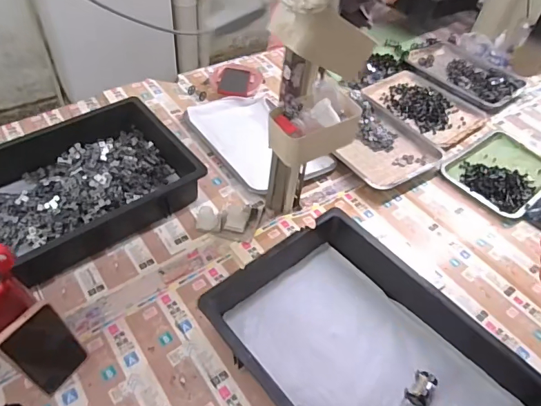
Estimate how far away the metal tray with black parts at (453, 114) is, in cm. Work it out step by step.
Endpoints: (374, 83), (470, 135)
Real span ≈ 32.4 cm
Span in the image = √((470 − 374)² + (135 − 83)²) = 109 px
Focal length ≈ 410 px
Distance = focal length × real span ÷ span in the image = 410 × 32.4 ÷ 109 = 121.9 cm
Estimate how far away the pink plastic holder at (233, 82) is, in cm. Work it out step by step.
Endpoints: (210, 80), (262, 80)
Real span ≈ 15.2 cm
Span in the image = 262 − 210 = 52 px
Distance = focal length × real span ÷ span in the image = 410 × 15.2 ÷ 52 = 119.8 cm
